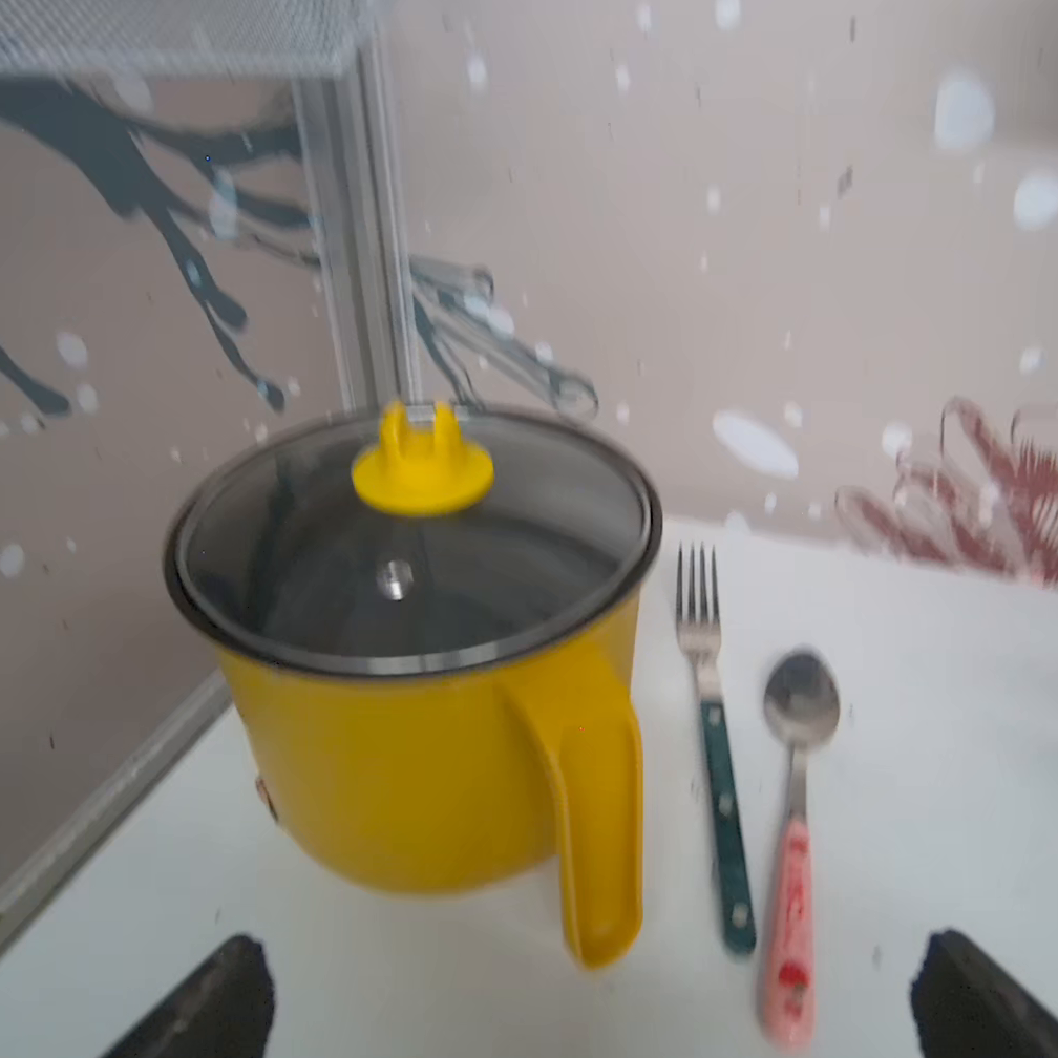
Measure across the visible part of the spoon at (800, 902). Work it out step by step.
True span ≈ 17.3 cm
Opposite edges: (800, 1048), (802, 649)
Apparent span = √((802 − 800)² + (1048 − 649)²) = 399 px
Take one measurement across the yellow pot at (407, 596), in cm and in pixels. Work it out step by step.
True span ≈ 12.0 cm
Opposite edges: (224, 672), (626, 693)
Apparent span = √((626 − 224)² + (693 − 672)²) = 403 px
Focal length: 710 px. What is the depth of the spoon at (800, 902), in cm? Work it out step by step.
Depth = focal length × true span / apparent span = 710 × 17.3 / 399 = 30.8 cm
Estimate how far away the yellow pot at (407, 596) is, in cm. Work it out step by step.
Depth = focal length × true span / apparent span = 710 × 12.0 / 403 = 21.1 cm
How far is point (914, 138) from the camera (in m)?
0.385
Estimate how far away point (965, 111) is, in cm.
37.4
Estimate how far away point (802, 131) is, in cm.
39.6
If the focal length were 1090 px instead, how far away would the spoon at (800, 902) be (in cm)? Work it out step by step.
Depth = focal length × true span / apparent span = 1090 × 17.3 / 399 = 47.3 cm
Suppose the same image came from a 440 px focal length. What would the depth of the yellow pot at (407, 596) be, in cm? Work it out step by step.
Depth = focal length × true span / apparent span = 440 × 12.0 / 403 = 13.1 cm
